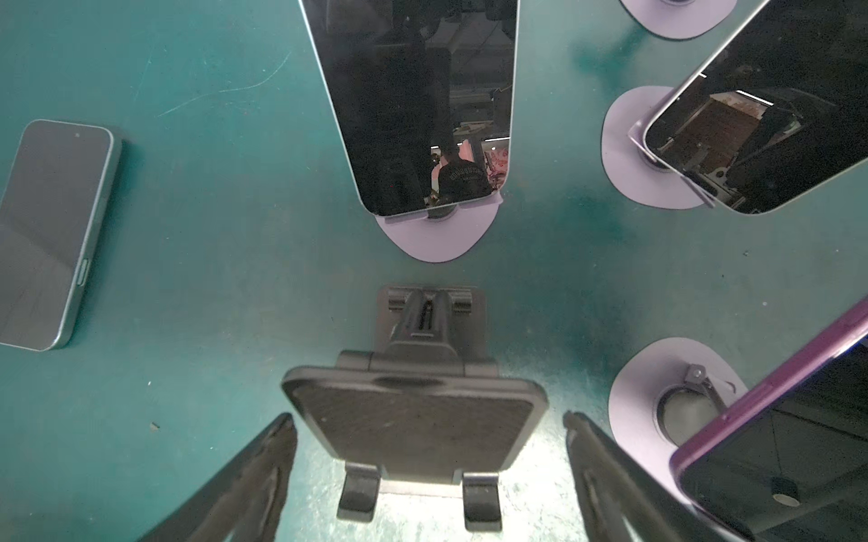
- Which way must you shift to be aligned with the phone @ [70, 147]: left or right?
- Left
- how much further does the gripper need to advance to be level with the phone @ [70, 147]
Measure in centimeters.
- 16.9 cm
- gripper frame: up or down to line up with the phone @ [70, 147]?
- Up
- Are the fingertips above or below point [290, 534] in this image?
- Above
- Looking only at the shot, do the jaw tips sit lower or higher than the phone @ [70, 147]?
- Lower
